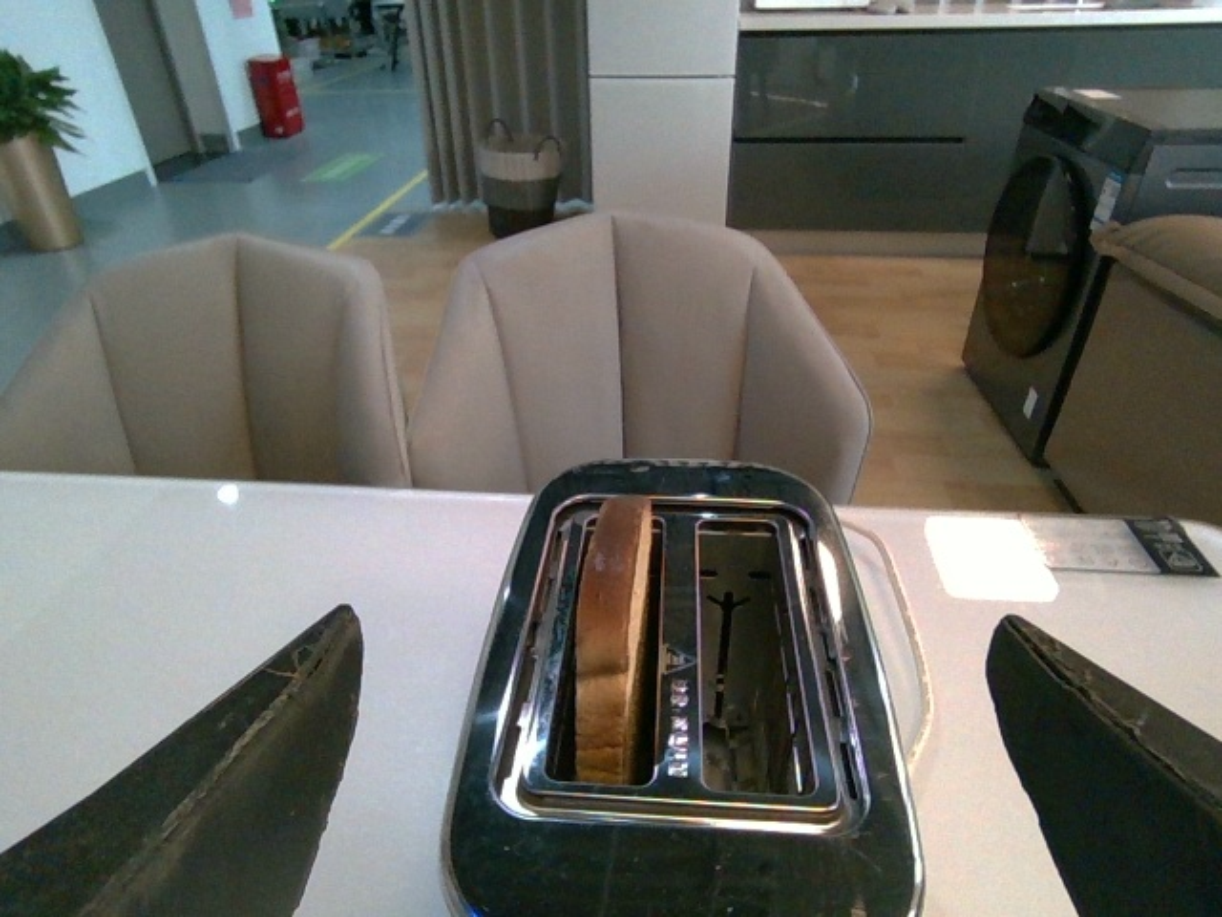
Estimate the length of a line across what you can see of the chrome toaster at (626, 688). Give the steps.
True size ≈ 15.2 cm
Endpoints: (474, 688), (886, 688)
Size in pixels = 886 − 474 = 412 px
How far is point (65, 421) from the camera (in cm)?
82.2
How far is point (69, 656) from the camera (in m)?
0.558
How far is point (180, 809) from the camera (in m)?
0.065
